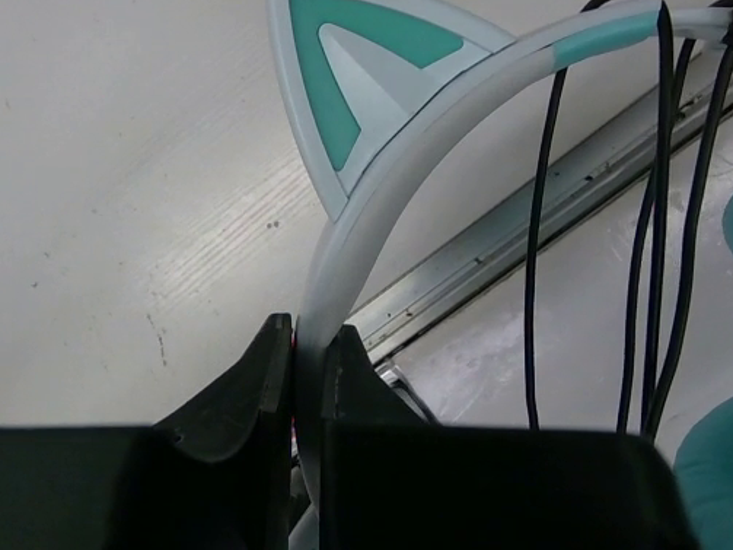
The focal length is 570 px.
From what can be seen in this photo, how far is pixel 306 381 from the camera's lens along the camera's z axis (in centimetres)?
12.2

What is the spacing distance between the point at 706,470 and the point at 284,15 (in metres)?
0.167

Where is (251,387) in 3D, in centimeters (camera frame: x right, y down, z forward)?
(-2.0, 1.9, 9.7)

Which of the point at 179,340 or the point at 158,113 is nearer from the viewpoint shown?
the point at 158,113

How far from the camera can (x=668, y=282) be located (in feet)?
1.278

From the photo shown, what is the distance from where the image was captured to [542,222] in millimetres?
397

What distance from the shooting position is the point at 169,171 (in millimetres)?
396

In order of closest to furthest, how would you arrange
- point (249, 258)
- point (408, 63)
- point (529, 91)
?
point (408, 63)
point (529, 91)
point (249, 258)

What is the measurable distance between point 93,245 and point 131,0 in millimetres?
173

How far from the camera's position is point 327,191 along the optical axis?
120 millimetres

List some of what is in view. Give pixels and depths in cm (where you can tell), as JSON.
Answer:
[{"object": "cat ear", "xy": [346, 72], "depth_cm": 11.6}, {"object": "pale headband", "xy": [367, 204], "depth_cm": 11.9}, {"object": "thin black cable", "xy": [535, 232]}]

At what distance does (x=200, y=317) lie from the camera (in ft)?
1.357

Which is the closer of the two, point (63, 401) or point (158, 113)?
point (158, 113)

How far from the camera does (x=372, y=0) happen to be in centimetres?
11.3

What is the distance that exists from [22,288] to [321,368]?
1.282 ft

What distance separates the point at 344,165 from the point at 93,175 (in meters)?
0.342

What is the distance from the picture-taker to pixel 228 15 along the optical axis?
37.6cm

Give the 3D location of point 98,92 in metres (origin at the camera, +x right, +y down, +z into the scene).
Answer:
(-0.188, -0.128, 0.389)
